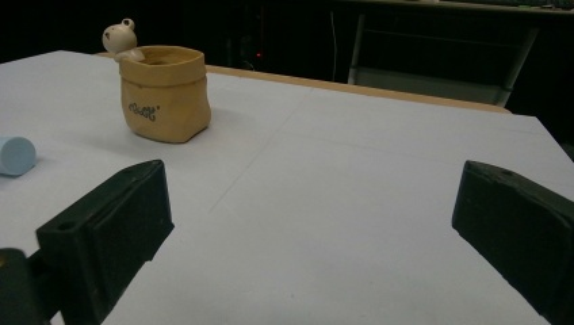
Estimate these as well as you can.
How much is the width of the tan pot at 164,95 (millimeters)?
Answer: about 79 millimeters
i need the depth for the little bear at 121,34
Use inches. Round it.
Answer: about 10 inches
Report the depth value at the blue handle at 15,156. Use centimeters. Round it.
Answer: about 23 centimeters
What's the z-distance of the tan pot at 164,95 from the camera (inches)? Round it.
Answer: about 10 inches
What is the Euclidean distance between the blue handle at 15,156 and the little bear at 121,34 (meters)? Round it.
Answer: about 0.13 meters
